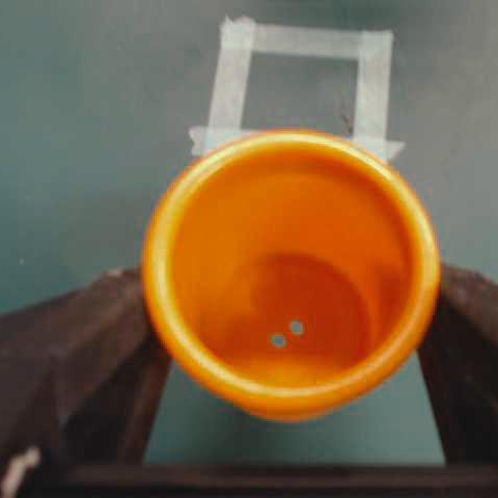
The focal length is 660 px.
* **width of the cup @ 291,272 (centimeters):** 5.7
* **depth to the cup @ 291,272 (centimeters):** 16.3
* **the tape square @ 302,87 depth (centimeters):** 22.5
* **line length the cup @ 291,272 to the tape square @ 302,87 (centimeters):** 8.7
